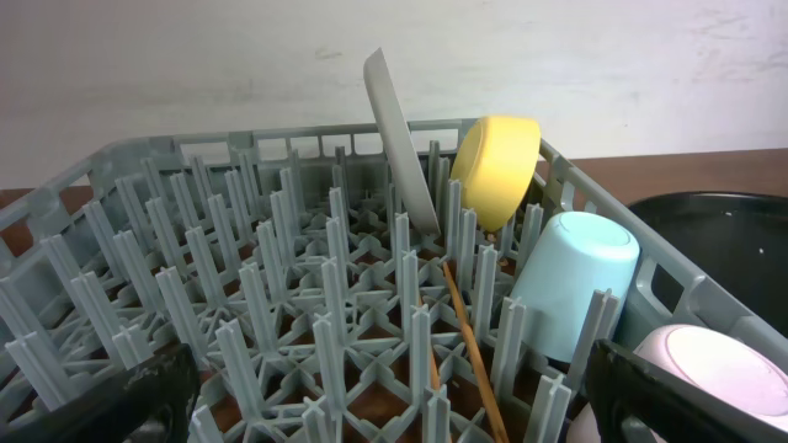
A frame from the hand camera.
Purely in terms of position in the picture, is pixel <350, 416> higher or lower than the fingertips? Lower.
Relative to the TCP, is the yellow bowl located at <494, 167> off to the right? Yes.
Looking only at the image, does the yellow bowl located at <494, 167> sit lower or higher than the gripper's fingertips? Higher.
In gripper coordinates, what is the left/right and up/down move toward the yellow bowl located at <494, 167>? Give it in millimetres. 87 millimetres right and 40 millimetres down.
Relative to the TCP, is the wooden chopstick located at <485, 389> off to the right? Yes.
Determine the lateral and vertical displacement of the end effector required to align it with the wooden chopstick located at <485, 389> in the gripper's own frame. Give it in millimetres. 59 millimetres right and 139 millimetres down.
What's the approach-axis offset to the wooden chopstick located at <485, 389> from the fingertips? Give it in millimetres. Approximately 113 millimetres.
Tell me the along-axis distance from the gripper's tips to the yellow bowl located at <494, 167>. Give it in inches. Approximately 10.5 inches.
